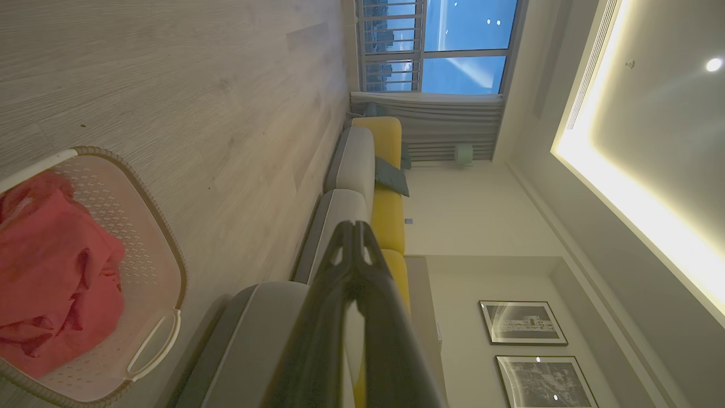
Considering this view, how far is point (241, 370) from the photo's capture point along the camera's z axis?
1.996 feet

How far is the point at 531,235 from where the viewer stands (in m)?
3.005

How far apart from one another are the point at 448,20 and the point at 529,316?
12.064ft

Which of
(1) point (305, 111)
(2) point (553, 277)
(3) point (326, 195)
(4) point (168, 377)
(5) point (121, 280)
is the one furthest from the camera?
(2) point (553, 277)

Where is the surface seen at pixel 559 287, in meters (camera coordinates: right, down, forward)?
(2.045, 0.943, 2.768)

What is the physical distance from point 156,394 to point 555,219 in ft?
12.082

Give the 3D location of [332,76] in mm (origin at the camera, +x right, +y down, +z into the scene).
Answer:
(-257, -1112, 2589)

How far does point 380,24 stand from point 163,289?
3.979 meters

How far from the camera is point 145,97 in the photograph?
56.3 cm

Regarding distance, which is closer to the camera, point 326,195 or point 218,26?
point 218,26

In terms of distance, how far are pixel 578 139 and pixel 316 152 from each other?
320.4cm

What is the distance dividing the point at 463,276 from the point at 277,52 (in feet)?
9.008

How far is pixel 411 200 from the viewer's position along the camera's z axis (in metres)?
3.585

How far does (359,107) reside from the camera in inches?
149.75

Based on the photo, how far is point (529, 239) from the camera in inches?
116.12

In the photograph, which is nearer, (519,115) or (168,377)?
(168,377)

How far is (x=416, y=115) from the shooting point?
3.874 metres

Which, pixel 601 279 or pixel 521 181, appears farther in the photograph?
pixel 521 181

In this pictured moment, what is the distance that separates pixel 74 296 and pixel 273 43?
1201 millimetres

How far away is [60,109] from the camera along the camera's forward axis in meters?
0.405

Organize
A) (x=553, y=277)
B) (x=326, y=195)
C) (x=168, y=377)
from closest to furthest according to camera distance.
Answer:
(x=168, y=377), (x=326, y=195), (x=553, y=277)

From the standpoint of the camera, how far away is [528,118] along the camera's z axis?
147.10 inches

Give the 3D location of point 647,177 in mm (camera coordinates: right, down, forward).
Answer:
(2736, -173, 2498)
